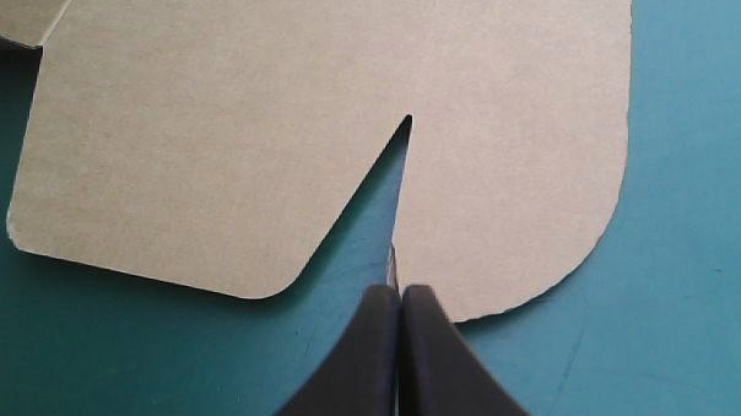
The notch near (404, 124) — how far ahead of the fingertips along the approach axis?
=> That'd be 17.0 centimeters.
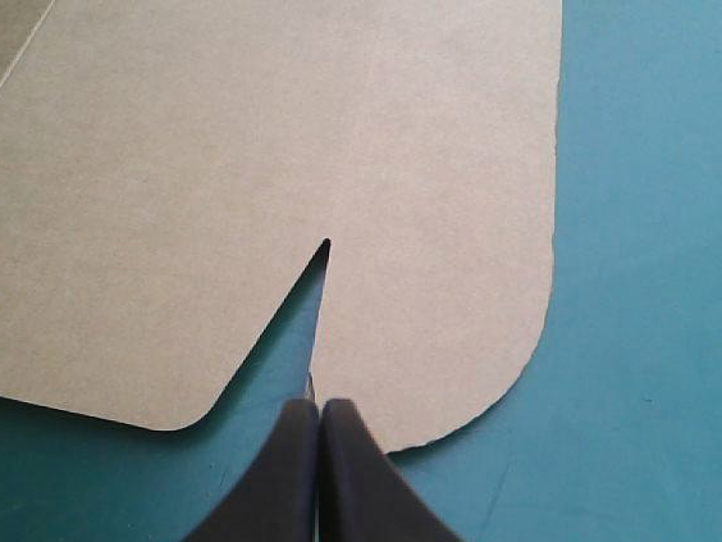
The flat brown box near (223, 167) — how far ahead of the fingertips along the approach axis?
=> That'd be 20.4 centimeters.
